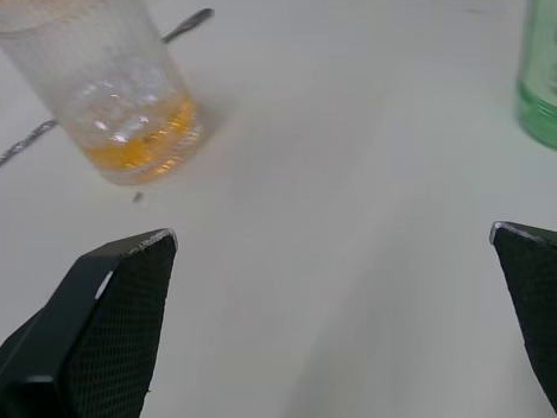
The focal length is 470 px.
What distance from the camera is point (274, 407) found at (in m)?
0.153

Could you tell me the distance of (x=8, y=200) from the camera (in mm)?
275

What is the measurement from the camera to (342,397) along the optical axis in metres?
0.150

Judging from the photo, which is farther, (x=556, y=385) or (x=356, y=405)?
(x=356, y=405)

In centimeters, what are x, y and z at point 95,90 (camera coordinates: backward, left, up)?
(-21.6, 8.4, 5.4)

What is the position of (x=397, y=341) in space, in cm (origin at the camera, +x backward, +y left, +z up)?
(-15.7, -4.0, -4.5)

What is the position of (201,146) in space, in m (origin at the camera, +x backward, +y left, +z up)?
(-0.262, 0.043, 0.035)

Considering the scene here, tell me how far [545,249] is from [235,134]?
0.198m

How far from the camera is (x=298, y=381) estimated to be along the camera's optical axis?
15.7cm

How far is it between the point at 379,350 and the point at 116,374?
0.107 metres

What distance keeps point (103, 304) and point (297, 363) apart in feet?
0.352

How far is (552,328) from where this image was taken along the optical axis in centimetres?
7.9

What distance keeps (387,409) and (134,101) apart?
175 millimetres

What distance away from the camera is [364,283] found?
175 mm

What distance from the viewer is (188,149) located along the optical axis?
0.854 ft

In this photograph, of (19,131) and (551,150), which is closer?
(551,150)

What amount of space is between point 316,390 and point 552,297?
3.71 inches

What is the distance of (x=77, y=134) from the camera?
0.781ft

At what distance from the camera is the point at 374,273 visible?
0.177 meters

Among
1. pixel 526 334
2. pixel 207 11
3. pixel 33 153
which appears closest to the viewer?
pixel 526 334

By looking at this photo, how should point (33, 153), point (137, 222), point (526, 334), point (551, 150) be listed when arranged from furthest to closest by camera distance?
1. point (33, 153)
2. point (137, 222)
3. point (551, 150)
4. point (526, 334)

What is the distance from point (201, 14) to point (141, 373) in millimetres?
343

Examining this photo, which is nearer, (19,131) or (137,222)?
(137,222)
